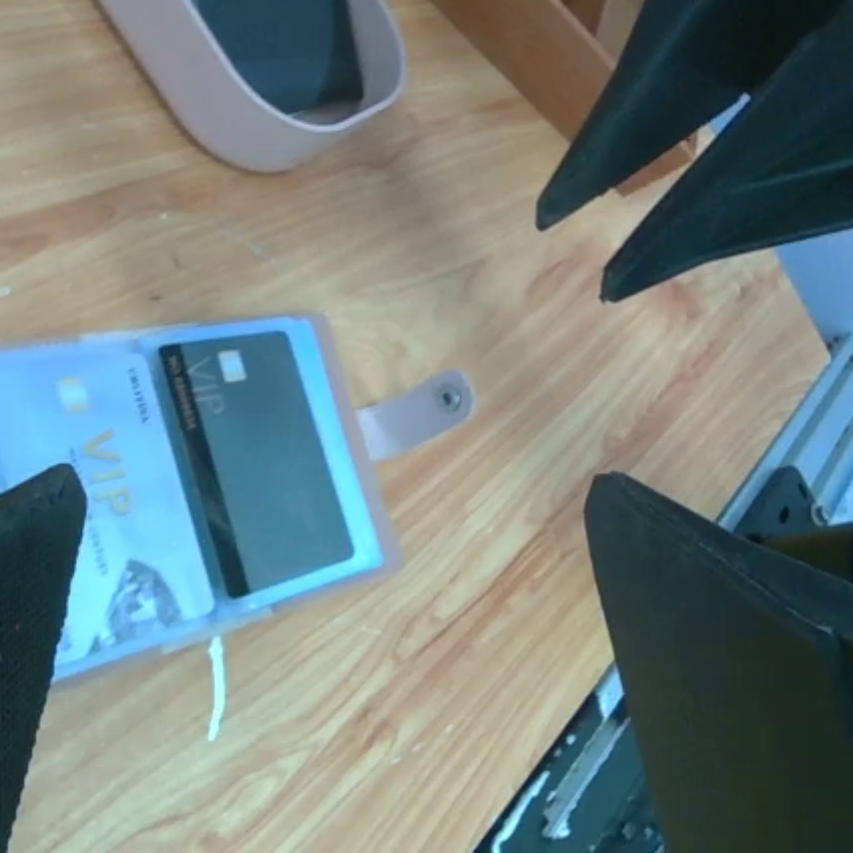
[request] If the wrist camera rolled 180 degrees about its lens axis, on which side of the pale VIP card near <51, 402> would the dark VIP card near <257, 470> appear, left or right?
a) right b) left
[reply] b
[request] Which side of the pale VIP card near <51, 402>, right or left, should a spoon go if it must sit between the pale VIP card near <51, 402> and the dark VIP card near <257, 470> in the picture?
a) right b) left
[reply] a
